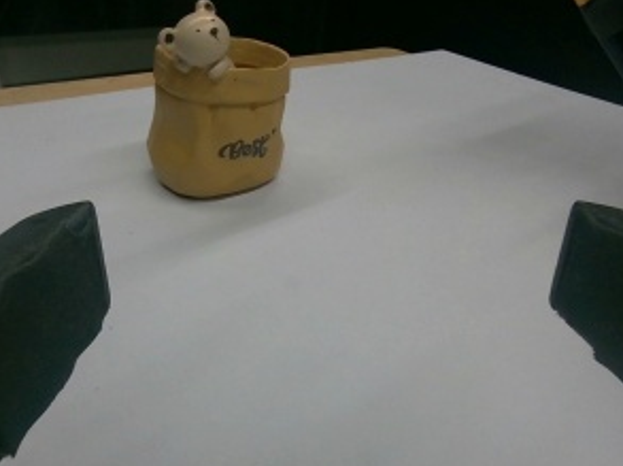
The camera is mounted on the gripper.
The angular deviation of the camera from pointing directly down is 56°.
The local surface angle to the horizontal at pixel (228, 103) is 89°.
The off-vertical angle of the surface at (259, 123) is 1°.
